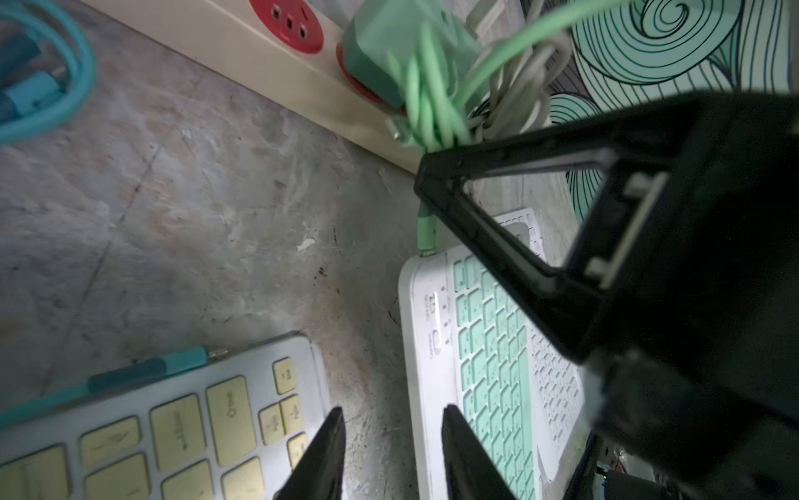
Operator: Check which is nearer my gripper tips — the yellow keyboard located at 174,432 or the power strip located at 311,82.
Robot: yellow keyboard
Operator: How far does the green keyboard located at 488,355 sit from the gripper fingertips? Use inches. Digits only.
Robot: 3.8
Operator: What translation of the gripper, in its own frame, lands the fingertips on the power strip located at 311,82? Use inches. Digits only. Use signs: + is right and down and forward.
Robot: -1.7, -3.8, 4.2
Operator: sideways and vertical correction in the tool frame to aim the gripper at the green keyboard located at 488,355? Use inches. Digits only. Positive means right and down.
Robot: 2.3, 1.6
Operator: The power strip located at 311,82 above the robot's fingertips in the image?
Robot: yes
